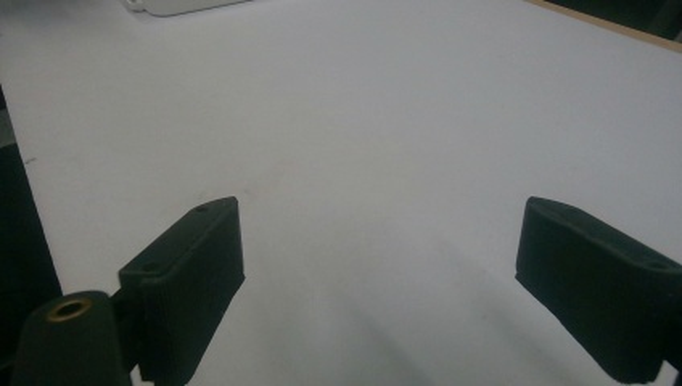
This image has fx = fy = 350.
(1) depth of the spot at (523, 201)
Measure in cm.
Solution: It's roughly 18.7cm from the lens.
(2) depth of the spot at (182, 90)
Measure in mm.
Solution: Close to 248mm.
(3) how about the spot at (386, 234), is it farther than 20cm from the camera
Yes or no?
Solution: No
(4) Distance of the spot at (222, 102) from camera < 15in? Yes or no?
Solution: Yes
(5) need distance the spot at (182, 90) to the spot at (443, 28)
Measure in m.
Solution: About 0.255m.
